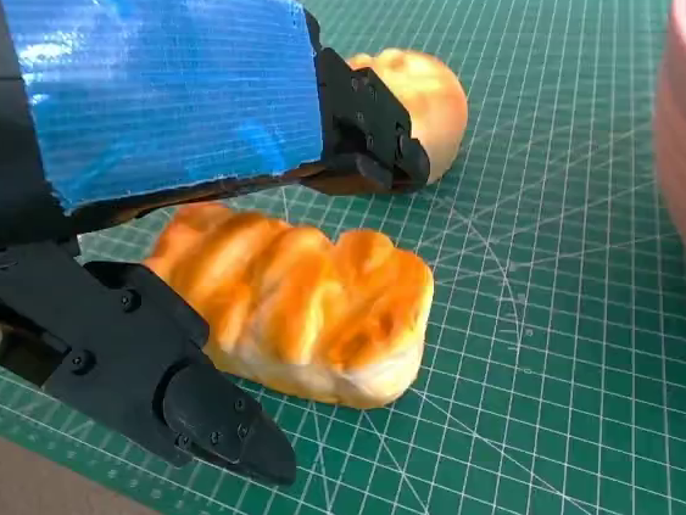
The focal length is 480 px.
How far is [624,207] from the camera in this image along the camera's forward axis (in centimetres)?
22.1

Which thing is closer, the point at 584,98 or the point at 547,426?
the point at 547,426

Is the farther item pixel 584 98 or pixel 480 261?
pixel 584 98

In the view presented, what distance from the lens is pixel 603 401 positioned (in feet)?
0.55

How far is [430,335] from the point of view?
0.623 feet

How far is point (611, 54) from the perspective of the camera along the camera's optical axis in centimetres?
29.8

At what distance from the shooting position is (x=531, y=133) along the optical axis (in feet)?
0.85

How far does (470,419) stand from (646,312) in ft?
0.27

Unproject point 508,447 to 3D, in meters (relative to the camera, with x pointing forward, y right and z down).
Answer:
(0.162, 0.055, 0.063)

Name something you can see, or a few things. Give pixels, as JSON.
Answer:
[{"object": "striped loaf", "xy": [302, 308]}]

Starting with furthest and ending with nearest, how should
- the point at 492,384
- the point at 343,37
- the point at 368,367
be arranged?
the point at 343,37, the point at 492,384, the point at 368,367

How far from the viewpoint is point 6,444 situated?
0.18m

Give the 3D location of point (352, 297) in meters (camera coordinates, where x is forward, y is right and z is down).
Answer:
(0.148, 0.003, 0.012)

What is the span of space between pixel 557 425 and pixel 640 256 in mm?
87

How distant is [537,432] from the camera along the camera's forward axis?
16.4 centimetres

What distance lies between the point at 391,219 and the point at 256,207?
7.0 centimetres

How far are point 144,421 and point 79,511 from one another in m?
0.11

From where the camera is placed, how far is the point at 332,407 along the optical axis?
17.5 cm
